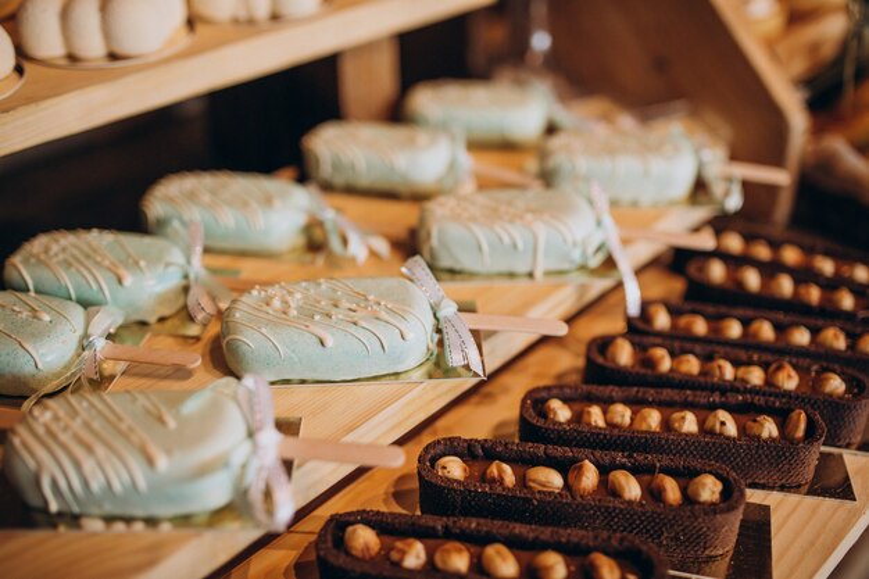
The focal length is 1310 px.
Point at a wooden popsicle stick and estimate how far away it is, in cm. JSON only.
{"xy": [342, 451], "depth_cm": 47.6}
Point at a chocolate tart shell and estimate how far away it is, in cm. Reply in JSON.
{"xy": [586, 513], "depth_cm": 48.4}
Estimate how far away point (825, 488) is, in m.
0.535
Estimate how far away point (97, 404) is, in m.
0.480
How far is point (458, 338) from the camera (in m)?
0.546
